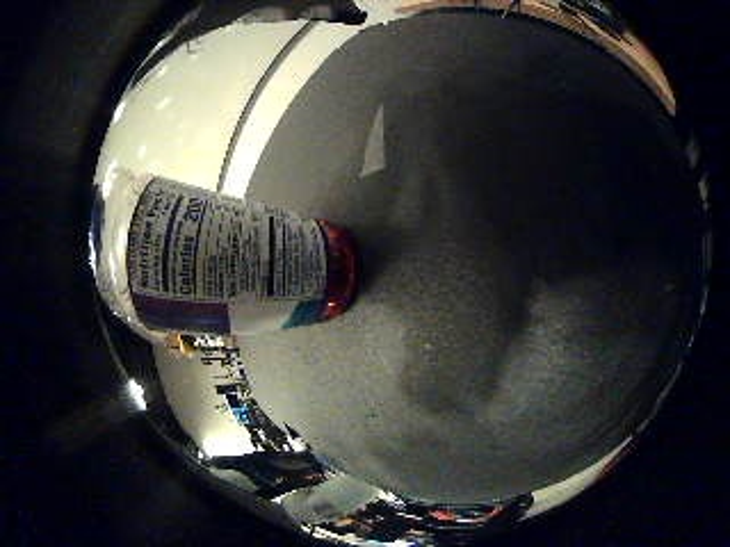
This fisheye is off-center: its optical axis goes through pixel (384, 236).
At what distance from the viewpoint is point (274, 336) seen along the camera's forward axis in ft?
0.53

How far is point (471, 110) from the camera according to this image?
3.10 inches

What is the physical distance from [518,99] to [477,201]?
0.212ft

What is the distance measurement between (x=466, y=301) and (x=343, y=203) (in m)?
0.10

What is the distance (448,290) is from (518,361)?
44 mm

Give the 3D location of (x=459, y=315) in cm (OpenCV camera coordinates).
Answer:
(2.7, 3.5, 6.7)

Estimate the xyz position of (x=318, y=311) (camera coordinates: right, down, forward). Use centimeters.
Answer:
(-4.0, 3.9, 8.0)

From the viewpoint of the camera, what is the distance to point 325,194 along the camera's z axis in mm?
141

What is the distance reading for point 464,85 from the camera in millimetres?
84

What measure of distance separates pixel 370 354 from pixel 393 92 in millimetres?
193

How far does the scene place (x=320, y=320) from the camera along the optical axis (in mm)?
88

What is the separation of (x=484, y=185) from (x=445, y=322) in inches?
2.45

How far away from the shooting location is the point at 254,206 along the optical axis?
2.47 inches

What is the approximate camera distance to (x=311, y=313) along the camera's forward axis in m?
0.08

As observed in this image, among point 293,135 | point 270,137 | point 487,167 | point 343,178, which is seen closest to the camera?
point 487,167

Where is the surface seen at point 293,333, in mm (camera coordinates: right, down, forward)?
(-98, 95, 137)

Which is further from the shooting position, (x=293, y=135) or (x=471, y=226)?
(x=293, y=135)

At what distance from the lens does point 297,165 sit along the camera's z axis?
200 millimetres

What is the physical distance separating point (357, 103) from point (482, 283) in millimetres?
192

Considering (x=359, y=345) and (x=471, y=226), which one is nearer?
(x=471, y=226)

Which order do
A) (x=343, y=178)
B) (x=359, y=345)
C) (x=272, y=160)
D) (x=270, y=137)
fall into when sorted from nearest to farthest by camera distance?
(x=359, y=345), (x=343, y=178), (x=272, y=160), (x=270, y=137)

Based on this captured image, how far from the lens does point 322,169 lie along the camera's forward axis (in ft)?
0.51

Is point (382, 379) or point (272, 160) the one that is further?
point (272, 160)
